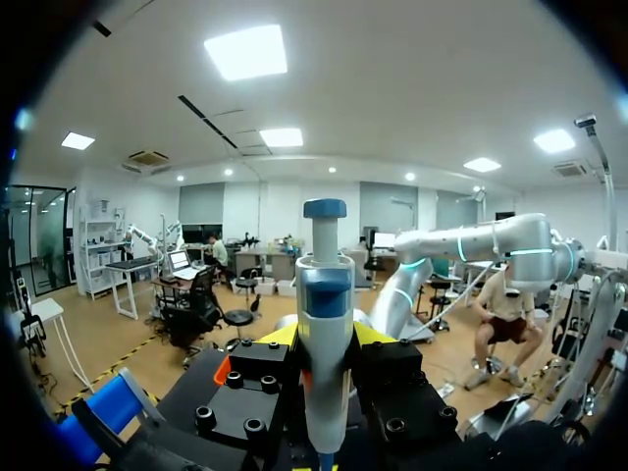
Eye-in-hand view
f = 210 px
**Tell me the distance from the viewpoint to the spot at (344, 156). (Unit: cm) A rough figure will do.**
That's 363cm.

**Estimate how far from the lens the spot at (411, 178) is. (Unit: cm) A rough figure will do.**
Somewhere near 461cm.

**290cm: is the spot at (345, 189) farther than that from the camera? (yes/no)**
Yes.

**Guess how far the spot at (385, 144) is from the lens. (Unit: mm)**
Depth: 3041mm.

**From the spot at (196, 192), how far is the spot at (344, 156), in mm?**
Around 4341mm.

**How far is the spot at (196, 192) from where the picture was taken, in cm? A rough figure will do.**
It's about 510cm away.

